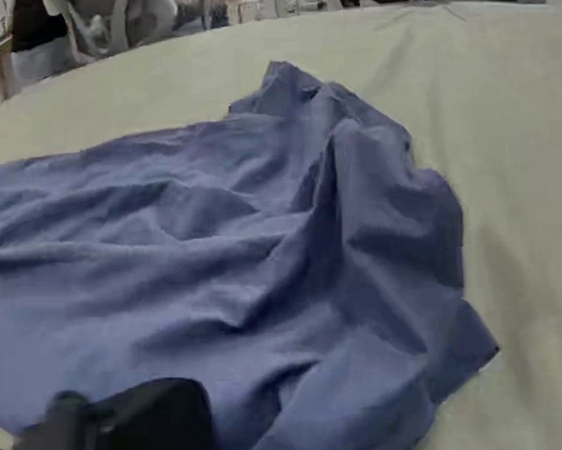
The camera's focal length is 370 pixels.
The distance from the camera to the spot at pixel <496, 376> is 132 mm.
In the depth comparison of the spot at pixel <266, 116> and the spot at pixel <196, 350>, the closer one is the spot at pixel <196, 350>.
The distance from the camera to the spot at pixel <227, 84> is 501 mm.
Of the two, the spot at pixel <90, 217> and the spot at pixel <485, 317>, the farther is the spot at pixel <90, 217>.
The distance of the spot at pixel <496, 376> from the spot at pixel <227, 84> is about 481 mm.
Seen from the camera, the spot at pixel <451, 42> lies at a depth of 476 mm.
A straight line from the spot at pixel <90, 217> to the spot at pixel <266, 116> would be 175 mm long.
